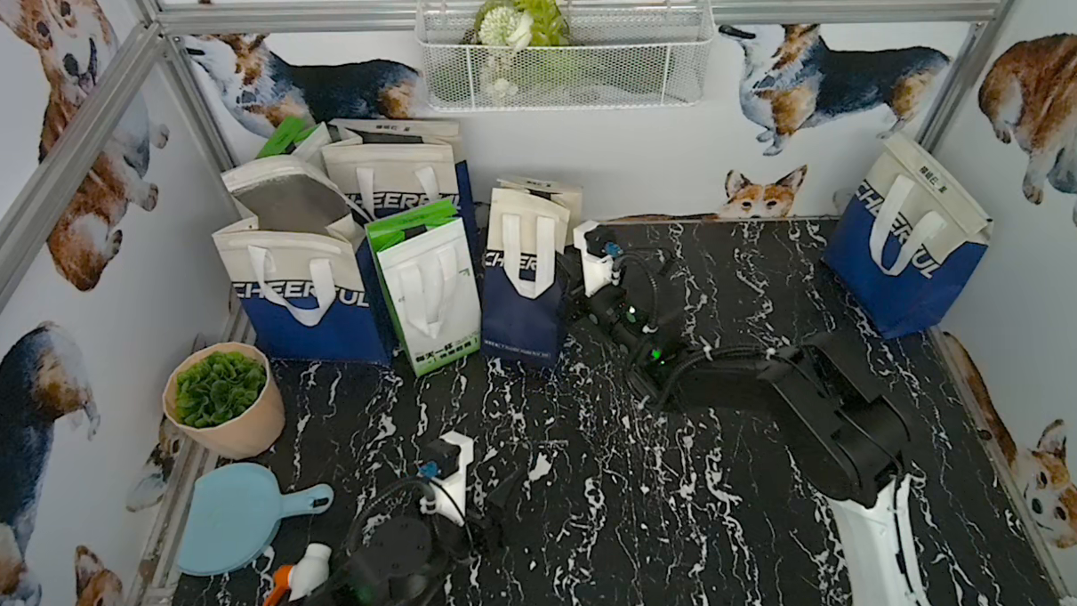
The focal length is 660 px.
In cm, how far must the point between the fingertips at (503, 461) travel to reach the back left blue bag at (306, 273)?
36.1
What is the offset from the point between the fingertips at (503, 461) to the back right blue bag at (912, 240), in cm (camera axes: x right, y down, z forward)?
58.7, -27.6, 18.0
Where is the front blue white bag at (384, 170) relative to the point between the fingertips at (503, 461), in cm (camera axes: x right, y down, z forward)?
-19.1, -38.2, 19.5
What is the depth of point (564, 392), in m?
1.015
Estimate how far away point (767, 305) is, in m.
1.121
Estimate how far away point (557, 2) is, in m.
0.866
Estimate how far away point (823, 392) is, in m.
0.635
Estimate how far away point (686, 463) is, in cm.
94.1
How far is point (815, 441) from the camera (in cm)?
56.3
